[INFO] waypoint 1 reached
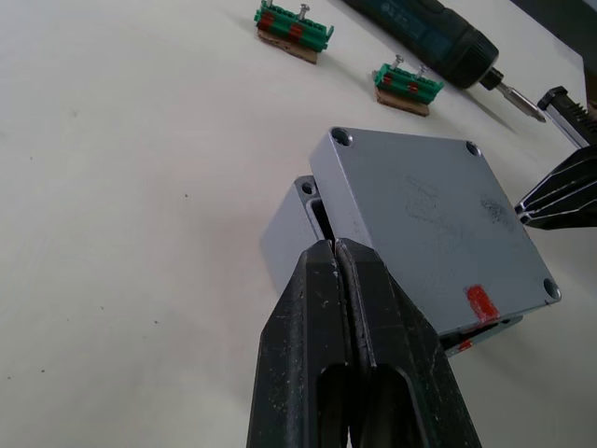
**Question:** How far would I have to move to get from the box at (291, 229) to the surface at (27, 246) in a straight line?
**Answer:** About 8.9 centimetres

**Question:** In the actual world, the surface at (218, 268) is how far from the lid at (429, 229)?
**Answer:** About 8.0 centimetres

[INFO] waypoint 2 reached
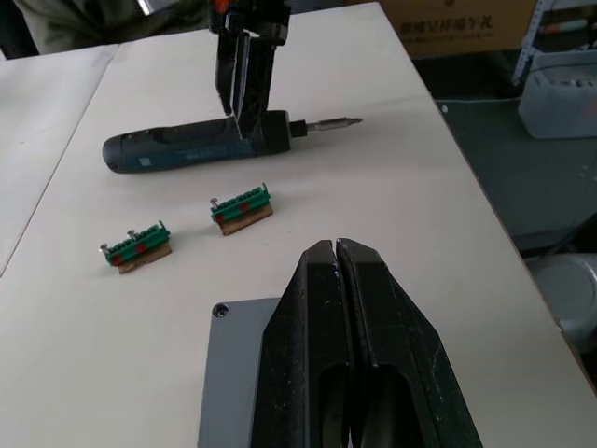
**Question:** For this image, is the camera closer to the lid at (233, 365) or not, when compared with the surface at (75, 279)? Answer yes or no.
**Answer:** Yes

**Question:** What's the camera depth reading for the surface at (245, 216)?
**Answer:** About 29.6 centimetres

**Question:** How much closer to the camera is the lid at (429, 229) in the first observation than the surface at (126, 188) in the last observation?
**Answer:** 23.1 centimetres

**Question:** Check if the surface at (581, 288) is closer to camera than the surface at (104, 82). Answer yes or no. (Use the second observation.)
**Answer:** Yes

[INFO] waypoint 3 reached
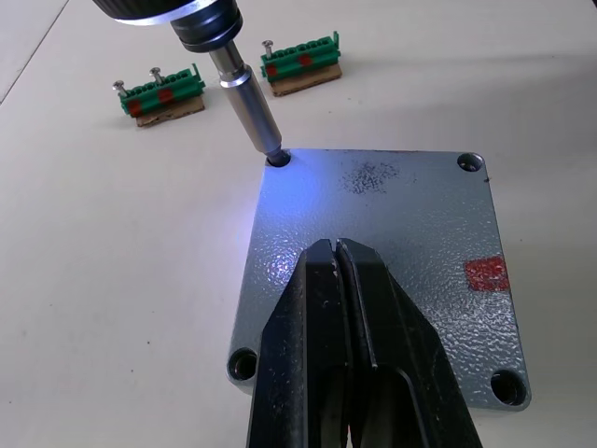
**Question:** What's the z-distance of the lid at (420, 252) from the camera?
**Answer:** About 10.4 centimetres

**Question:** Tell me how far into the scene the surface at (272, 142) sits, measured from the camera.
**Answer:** About 11.9 centimetres

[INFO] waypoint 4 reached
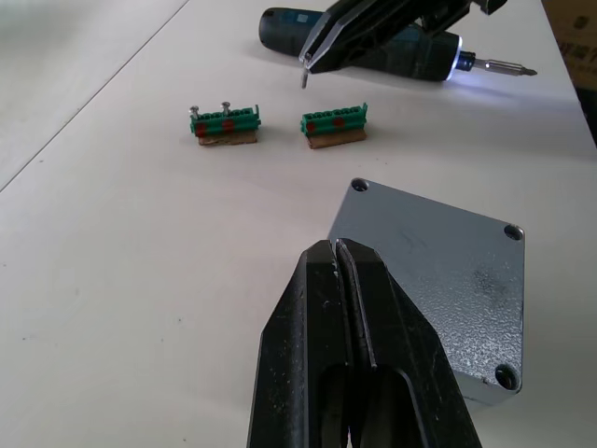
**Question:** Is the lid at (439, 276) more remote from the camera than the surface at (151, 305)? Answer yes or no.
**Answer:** No

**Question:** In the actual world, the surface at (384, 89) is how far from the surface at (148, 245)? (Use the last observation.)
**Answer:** About 22.7 centimetres

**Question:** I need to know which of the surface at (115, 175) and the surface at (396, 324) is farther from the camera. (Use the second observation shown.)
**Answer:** The surface at (115, 175)

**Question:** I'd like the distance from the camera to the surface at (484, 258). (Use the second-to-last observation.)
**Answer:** About 10.2 centimetres

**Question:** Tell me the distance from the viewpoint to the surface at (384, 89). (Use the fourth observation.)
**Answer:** About 31.2 centimetres

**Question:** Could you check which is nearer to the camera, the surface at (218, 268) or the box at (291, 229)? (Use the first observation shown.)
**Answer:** The box at (291, 229)

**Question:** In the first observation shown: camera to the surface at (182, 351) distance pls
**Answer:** About 12.4 centimetres

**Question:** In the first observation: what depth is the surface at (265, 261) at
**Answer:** About 15.3 centimetres

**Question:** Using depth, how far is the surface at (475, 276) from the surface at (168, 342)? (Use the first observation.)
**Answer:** About 10.2 centimetres

